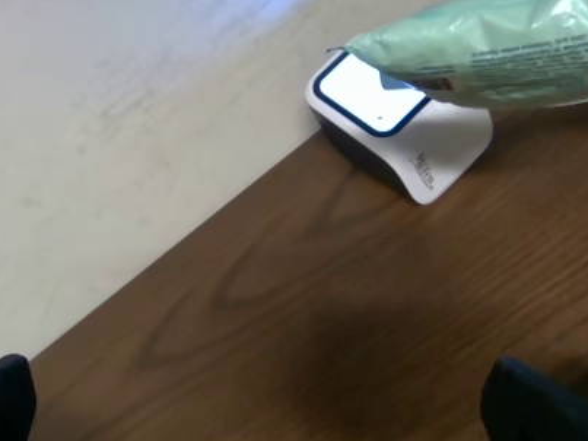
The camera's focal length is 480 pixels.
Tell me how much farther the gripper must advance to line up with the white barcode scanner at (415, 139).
26.2 cm.
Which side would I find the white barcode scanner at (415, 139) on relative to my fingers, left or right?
Right.
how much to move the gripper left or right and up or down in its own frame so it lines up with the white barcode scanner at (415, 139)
Right by 11.7 cm, down by 3.0 cm.
